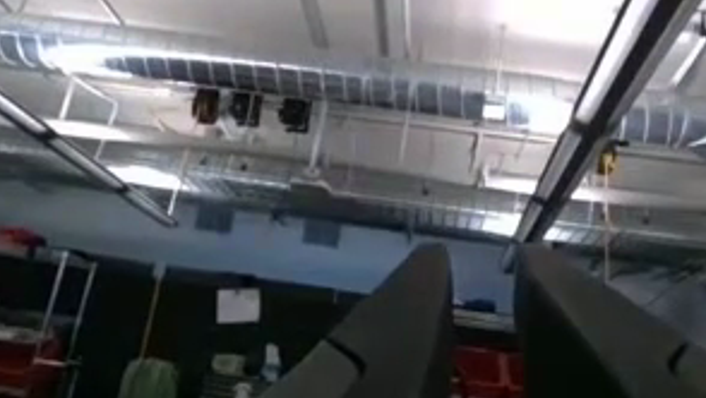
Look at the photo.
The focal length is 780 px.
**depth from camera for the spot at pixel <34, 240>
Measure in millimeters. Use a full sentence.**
From where the picture was taken, the spot at pixel <34, 240> is about 4165 millimeters away.

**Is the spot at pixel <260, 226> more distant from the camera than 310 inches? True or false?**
False

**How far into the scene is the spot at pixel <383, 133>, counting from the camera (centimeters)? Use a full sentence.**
Seen from the camera, the spot at pixel <383, 133> lies at a depth of 385.8 centimeters.

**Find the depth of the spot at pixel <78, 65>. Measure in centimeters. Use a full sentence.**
The estimated depth of the spot at pixel <78, 65> from the camera is 334.2 centimeters.

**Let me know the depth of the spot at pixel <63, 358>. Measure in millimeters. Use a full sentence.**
Measured from the camera, the spot at pixel <63, 358> is 3974 millimeters away.

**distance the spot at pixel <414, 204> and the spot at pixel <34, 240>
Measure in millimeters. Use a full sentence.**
distance from the spot at pixel <414, 204> to the spot at pixel <34, 240> is roughly 1981 millimeters

